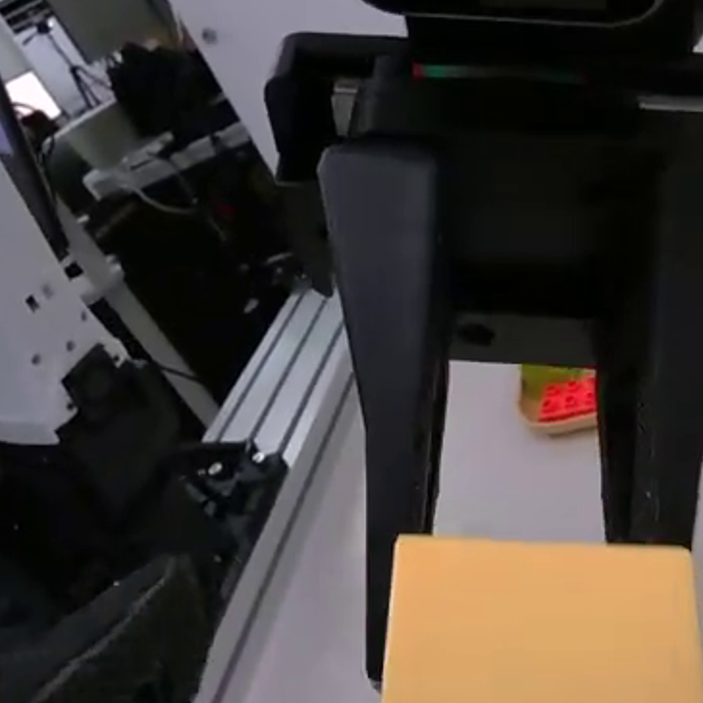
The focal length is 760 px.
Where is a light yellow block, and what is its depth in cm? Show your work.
Location: (526, 644)
Edges: (388, 639), (702, 652)
Size in pixels = sqrt((702 - 388)**2 + (652 - 639)**2) = 314 px
Real size ~ 3.2 cm
Depth = focal length * real size / size in pixels = 760 * 3.2 / 314 = 7.7 cm
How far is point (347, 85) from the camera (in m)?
0.138
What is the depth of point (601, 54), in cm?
13.2
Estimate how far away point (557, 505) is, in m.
0.455
